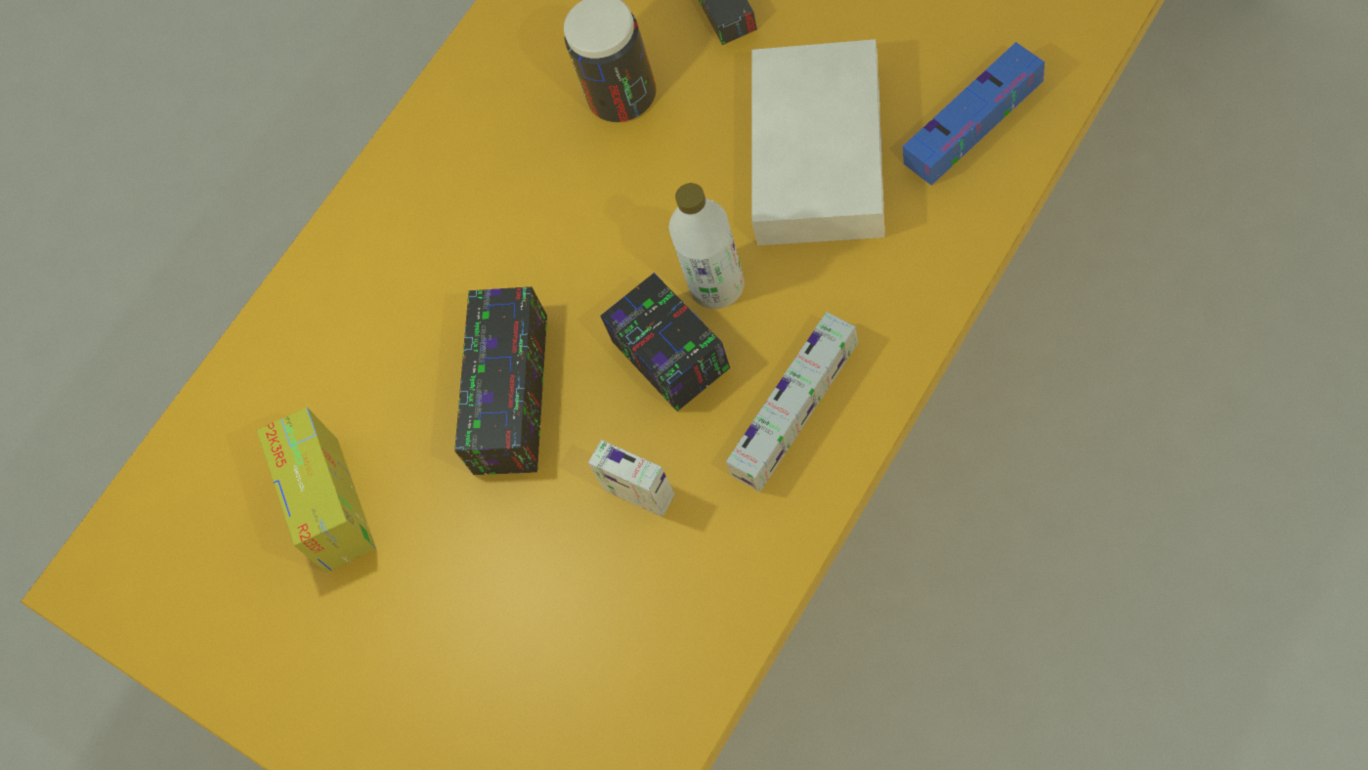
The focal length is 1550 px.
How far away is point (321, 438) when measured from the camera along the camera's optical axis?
1678 millimetres

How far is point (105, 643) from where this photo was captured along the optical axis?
1.701 m

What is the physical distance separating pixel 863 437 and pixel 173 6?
1.861 metres

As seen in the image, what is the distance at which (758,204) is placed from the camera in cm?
173.3

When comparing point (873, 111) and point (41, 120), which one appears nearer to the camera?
point (873, 111)

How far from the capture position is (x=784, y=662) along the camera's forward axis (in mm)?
2198

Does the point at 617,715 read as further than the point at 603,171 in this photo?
No

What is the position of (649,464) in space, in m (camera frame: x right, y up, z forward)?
(-0.036, -0.082, 1.593)

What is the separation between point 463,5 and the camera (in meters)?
2.791

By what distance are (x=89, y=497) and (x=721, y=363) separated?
51.10 inches

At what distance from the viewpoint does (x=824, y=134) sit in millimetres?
1757

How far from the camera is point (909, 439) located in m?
2.307

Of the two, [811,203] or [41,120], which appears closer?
[811,203]

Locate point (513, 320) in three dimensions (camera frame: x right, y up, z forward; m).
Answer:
(-0.187, 0.071, 1.703)

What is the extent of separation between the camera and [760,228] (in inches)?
68.42

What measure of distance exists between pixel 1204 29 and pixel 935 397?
2.560 ft

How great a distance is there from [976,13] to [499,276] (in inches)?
25.64
